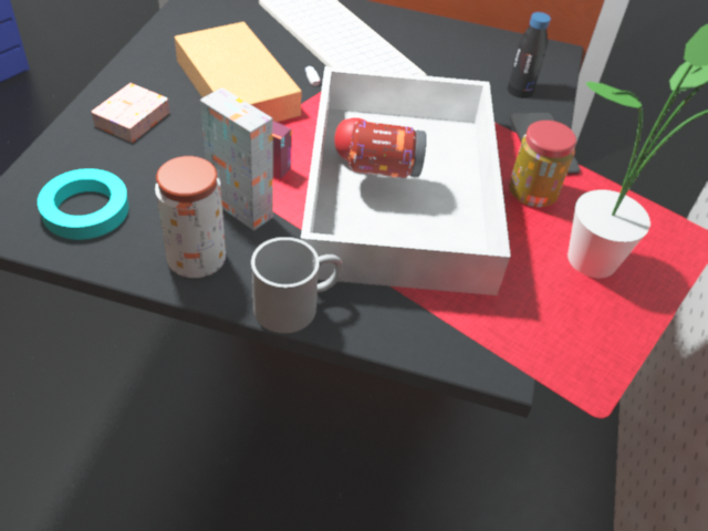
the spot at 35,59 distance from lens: 260cm
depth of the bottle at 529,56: 124cm
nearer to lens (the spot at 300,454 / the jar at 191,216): The jar at 191,216
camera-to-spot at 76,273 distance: 96cm
